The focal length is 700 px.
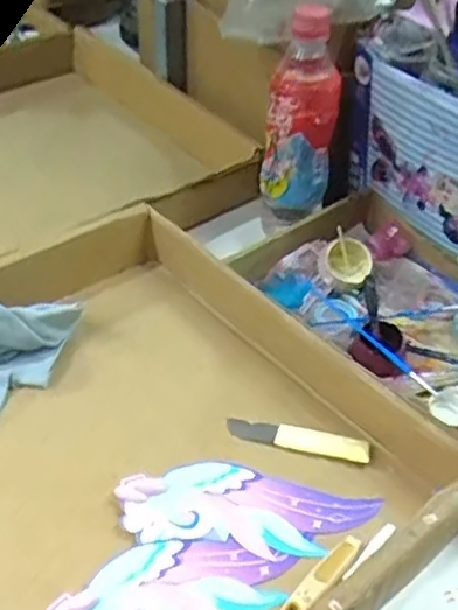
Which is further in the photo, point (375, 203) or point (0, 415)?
point (375, 203)

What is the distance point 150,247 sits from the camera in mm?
649

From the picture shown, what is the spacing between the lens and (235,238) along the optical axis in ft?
2.254

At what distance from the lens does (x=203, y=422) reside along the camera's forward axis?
20.57 inches

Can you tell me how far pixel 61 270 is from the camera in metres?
0.651

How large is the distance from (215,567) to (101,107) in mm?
569

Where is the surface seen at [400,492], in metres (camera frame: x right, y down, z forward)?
(0.123, 0.135, 0.492)

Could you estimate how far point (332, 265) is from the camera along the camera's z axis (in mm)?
632

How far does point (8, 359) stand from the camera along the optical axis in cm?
54.0

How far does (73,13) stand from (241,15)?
469mm

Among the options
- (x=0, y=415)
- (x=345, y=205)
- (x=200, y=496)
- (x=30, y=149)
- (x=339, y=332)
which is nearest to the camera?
(x=200, y=496)

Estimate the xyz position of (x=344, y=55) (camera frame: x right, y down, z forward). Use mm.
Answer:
(101, -217, 628)

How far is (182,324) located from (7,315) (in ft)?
0.469

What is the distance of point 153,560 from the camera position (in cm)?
42.5

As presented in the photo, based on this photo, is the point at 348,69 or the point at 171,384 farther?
the point at 348,69

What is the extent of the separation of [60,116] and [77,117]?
0.076 ft

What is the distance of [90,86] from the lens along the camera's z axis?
2.699 feet

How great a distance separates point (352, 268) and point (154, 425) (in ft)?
0.794

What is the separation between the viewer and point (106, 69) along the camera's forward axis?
32.17 inches

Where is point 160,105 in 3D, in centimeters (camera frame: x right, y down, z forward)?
(-7.4, -21.6, 78.3)

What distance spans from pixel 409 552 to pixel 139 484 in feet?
0.581

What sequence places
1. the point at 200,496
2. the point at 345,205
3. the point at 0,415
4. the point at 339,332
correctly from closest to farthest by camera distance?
the point at 200,496 < the point at 0,415 < the point at 339,332 < the point at 345,205

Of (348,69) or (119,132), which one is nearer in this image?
(348,69)
